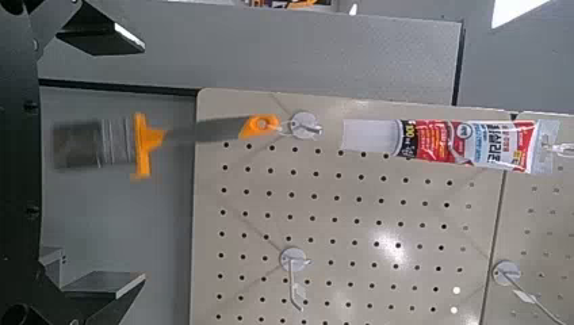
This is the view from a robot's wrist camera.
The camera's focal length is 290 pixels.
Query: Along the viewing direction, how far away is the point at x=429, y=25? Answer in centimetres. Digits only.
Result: 37.5
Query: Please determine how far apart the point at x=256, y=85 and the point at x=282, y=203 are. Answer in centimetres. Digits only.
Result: 15.6
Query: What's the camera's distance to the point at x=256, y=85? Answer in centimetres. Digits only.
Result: 38.1
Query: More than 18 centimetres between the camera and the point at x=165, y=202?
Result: Yes
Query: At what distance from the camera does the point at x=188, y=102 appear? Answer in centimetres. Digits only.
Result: 38.3
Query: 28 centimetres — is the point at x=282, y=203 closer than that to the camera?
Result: No
